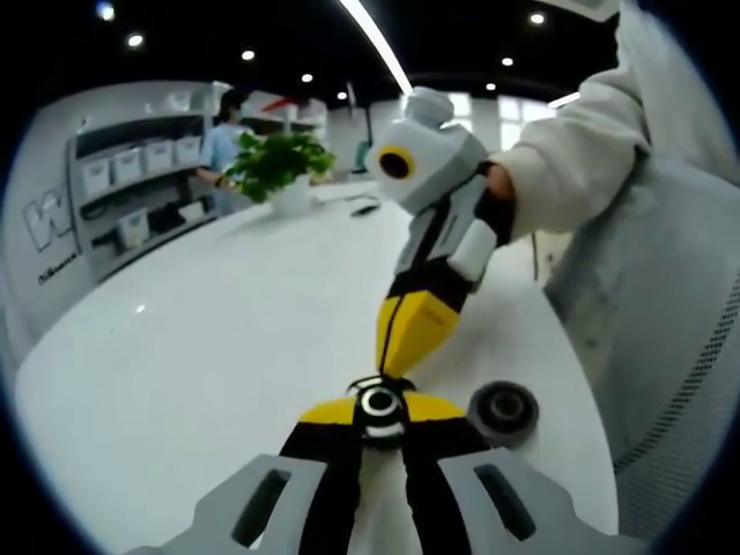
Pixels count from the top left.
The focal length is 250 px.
Distance from camera to the spot at x=186, y=193: does it exceed 1.1 metres? Answer in JSON. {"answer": true}
Which is nearest the camera out of the spot at x=368, y=417 and the spot at x=466, y=124? Answer in JSON. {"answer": "spot at x=368, y=417"}
Camera distance of the spot at x=399, y=74? I need it in meters. Answer in JSON. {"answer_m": 2.969}
Looking at this photo, is the spot at x=285, y=163 or the spot at x=342, y=343 farther from where the picture was taken? Answer in JSON. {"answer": "spot at x=285, y=163"}
How far does the camera sit from the spot at x=415, y=126? I need it in meters. Answer in JSON. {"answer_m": 0.146}
